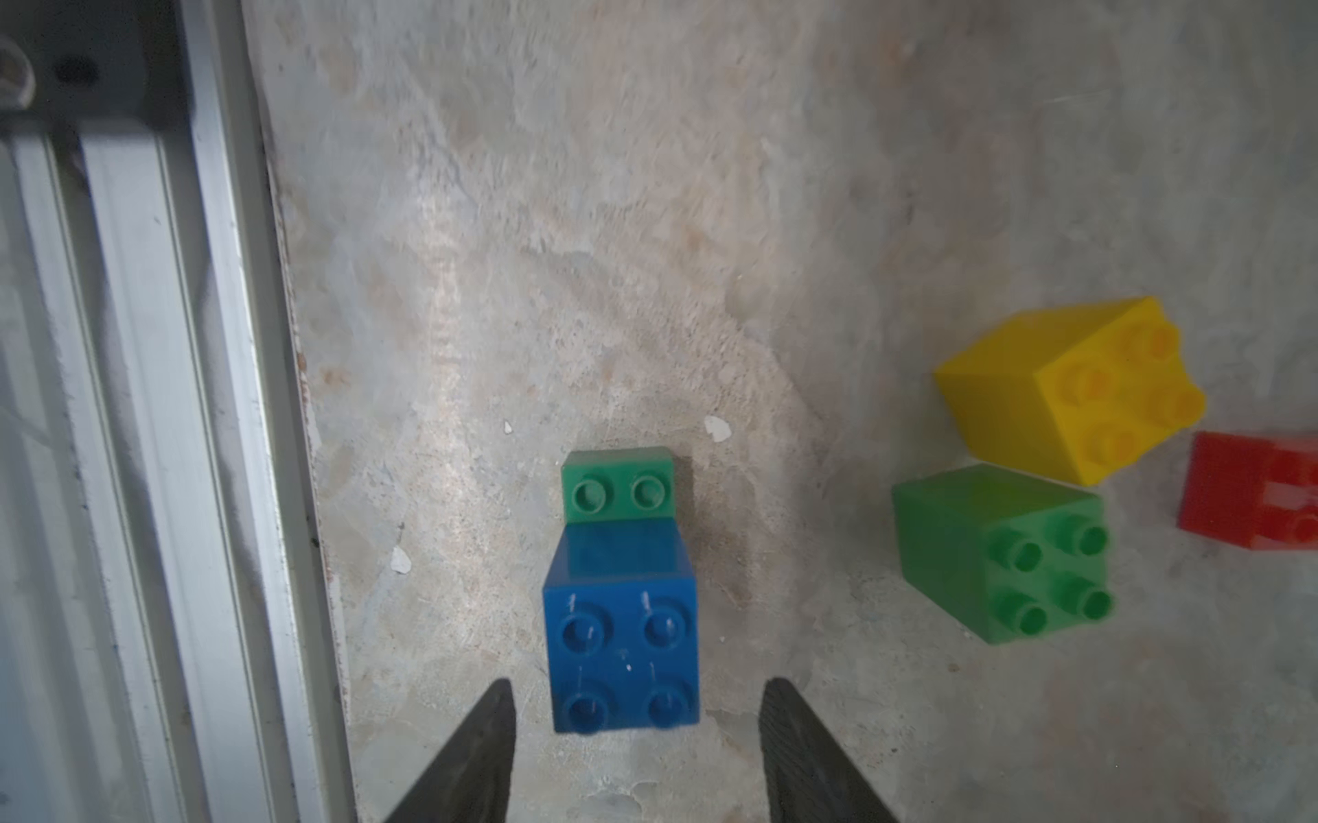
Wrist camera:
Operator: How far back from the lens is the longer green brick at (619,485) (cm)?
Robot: 12.9 cm.
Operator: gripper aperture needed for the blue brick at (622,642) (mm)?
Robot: 31 mm.
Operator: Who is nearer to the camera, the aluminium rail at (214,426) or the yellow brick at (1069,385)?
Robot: The yellow brick.
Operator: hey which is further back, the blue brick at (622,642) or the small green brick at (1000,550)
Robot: The small green brick.
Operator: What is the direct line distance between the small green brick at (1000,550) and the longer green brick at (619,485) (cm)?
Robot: 9.8 cm.
